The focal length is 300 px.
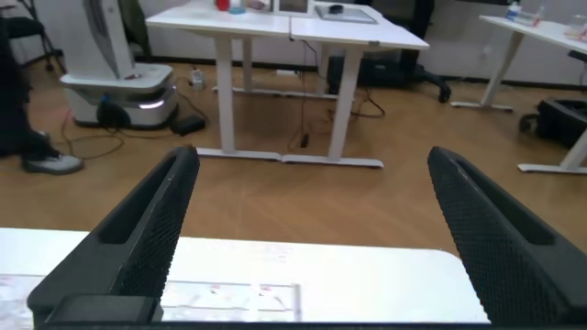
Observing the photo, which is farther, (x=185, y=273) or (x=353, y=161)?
(x=353, y=161)

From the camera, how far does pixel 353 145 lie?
1.93 metres

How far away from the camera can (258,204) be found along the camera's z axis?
140.9 centimetres

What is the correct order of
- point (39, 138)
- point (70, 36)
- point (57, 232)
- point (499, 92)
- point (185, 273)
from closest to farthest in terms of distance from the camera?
point (185, 273), point (57, 232), point (39, 138), point (70, 36), point (499, 92)

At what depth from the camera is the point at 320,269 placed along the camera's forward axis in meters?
0.32

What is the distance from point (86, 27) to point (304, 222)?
154.4 centimetres

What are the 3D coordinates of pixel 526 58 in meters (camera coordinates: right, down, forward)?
(2.471, -1.159, 3.099)

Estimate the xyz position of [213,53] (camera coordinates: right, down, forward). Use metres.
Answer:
(-0.795, -1.167, 3.022)

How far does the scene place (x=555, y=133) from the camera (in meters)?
2.15

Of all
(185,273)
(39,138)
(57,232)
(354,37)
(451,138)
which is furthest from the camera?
(451,138)

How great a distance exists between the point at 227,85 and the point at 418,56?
2.42m

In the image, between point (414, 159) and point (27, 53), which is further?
point (27, 53)

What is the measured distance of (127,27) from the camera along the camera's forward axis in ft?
7.59

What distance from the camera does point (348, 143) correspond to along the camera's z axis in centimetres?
194.5

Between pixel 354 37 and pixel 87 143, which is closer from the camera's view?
pixel 354 37

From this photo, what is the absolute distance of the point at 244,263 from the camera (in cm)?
31.8

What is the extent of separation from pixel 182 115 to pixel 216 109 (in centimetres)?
25.1

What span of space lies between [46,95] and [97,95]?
776 mm

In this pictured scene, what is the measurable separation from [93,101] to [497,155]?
2600 mm

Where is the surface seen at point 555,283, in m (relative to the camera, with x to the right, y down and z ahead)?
(0.066, 0.029, 0.074)

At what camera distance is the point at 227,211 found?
135.9 cm

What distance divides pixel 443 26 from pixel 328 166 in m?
2.22

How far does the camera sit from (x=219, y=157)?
1692 millimetres
